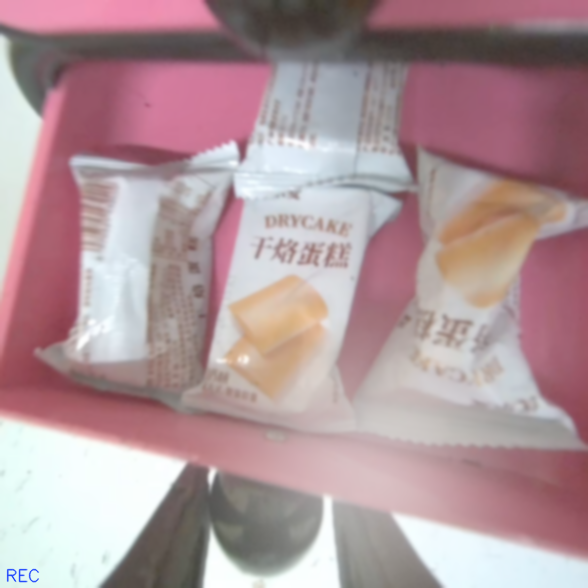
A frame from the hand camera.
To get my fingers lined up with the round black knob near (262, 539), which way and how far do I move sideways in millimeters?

Left by 2 millimetres.

